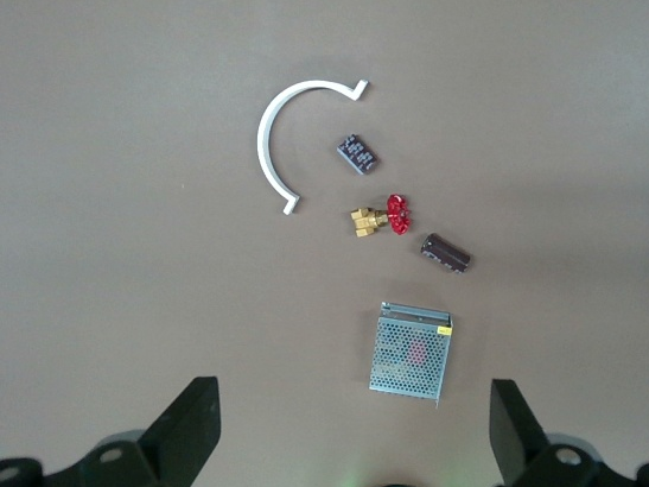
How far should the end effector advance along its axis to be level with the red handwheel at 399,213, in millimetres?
The red handwheel at 399,213 is 421 mm ahead.
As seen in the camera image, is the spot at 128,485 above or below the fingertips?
In the camera image, the spot at 128,485 is below the fingertips.
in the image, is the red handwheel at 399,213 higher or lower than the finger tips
In the image, the red handwheel at 399,213 appears higher than the finger tips.
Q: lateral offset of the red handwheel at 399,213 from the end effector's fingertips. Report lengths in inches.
It's 1.2 in to the right.
